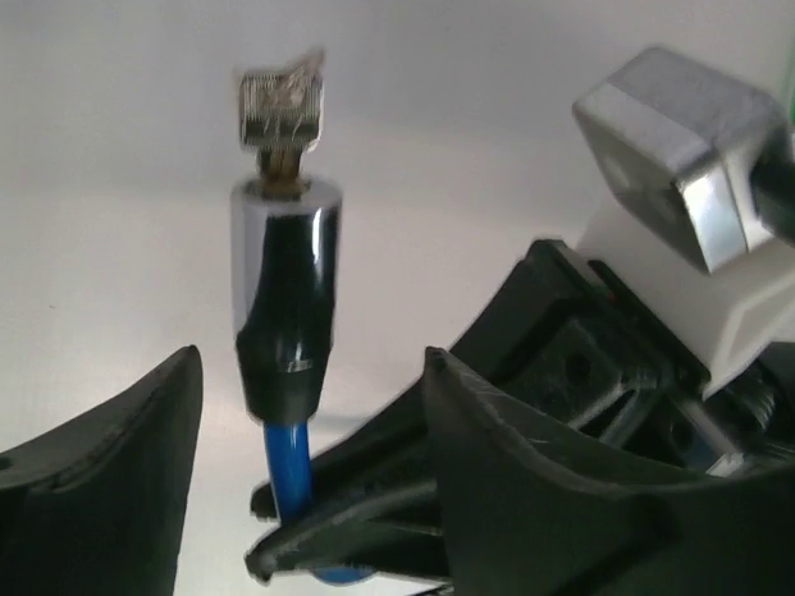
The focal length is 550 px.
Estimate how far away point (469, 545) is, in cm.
10.5
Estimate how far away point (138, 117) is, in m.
0.26
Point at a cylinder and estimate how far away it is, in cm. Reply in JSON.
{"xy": [283, 218], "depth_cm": 13.7}
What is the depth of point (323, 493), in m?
0.17
